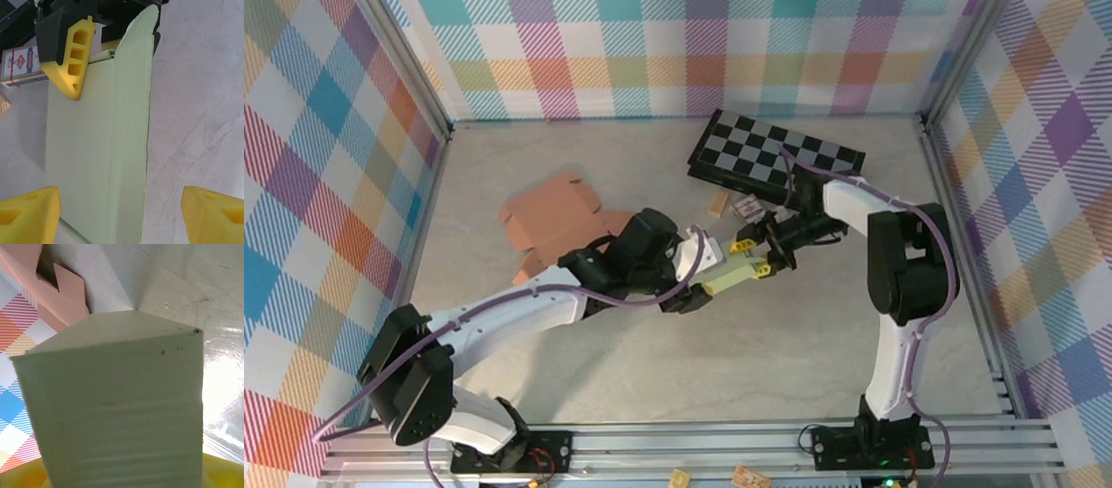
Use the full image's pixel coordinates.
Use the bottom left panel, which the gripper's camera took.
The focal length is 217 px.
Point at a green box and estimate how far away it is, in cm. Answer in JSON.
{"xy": [115, 420], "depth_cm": 5.2}
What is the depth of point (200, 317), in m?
0.13
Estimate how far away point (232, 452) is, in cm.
34.2
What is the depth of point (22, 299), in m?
0.66
